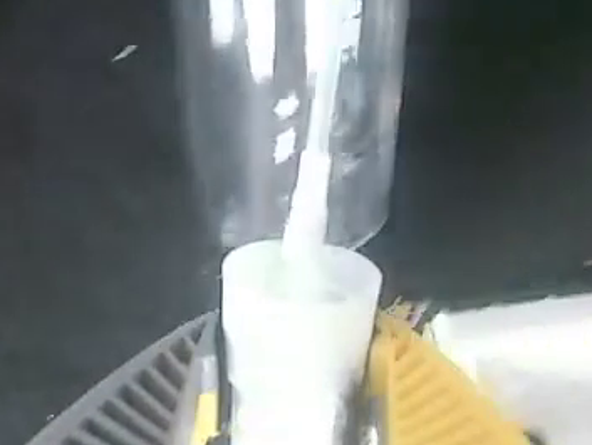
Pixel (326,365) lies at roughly 11.7 centimeters from the camera.
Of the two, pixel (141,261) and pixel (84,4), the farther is pixel (141,261).
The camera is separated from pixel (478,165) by 19.5 centimeters.
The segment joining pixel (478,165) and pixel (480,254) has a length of 2.8 centimeters.
